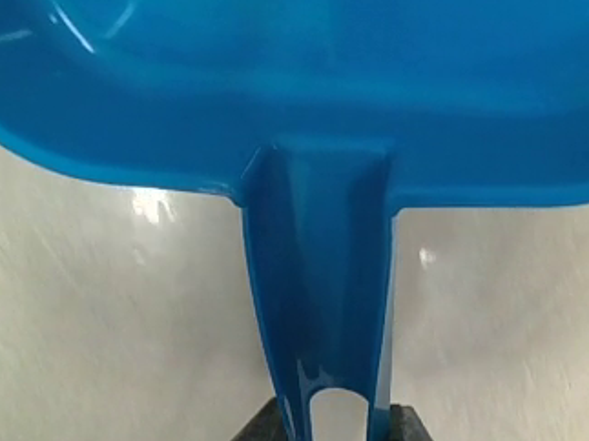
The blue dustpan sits 74 millimetres from the gripper's fingertips.
